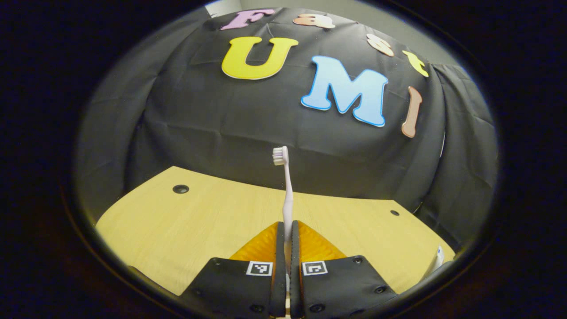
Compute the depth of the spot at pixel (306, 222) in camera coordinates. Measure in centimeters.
38.5 centimeters
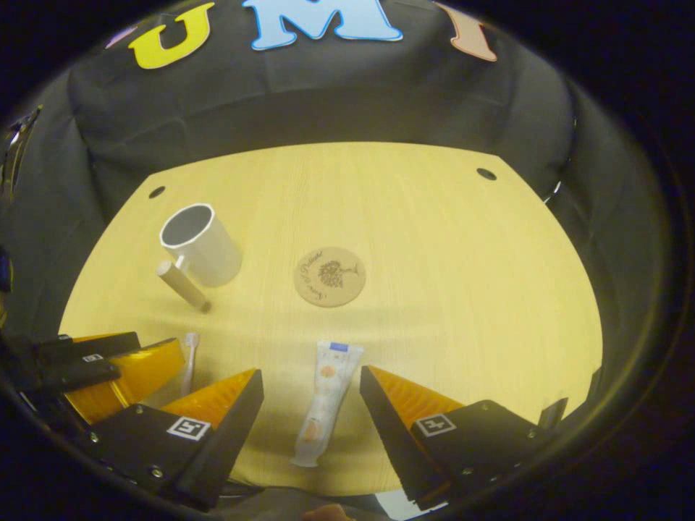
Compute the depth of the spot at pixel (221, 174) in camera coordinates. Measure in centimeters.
49.2 centimeters
